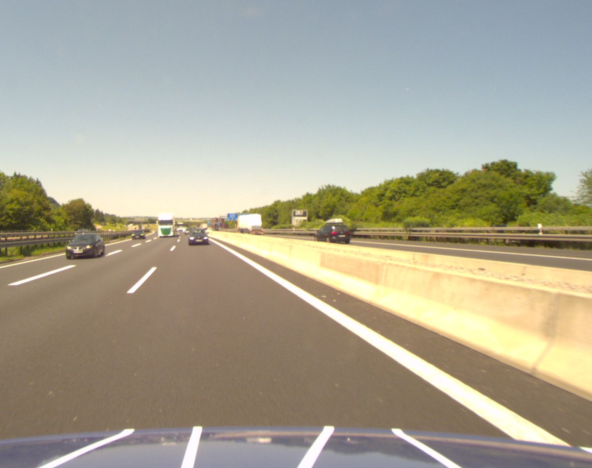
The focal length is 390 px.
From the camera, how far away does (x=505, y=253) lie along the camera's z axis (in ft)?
71.5

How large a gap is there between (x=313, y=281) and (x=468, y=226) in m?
22.9

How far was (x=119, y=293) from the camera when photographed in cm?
924

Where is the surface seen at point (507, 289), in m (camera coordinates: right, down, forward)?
(3.15, 0.89, 7.23)

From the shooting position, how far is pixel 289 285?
1081 centimetres

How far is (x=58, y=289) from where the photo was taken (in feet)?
32.2

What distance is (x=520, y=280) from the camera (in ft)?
27.1

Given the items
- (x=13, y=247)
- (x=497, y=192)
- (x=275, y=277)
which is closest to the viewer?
(x=275, y=277)

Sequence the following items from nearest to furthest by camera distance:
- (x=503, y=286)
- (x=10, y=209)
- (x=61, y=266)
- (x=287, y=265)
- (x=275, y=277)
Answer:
(x=503, y=286) → (x=275, y=277) → (x=287, y=265) → (x=61, y=266) → (x=10, y=209)

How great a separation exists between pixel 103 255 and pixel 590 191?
75.0 meters

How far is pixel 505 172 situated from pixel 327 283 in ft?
243

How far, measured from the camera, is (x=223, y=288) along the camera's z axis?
33.5 ft

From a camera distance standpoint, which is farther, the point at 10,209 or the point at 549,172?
the point at 549,172

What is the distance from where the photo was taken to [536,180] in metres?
72.8

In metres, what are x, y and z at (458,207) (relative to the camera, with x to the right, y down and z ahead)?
(24.90, -4.35, 72.81)

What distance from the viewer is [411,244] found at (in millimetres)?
31741

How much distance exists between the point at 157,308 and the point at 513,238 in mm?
24644

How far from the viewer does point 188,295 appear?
30.0ft

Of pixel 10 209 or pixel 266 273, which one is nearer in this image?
pixel 266 273

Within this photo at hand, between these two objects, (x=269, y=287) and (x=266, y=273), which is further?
(x=266, y=273)

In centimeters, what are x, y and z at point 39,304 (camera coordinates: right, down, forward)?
(-589, 164, 776)

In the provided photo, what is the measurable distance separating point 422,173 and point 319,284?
269ft

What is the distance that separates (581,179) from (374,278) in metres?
79.6
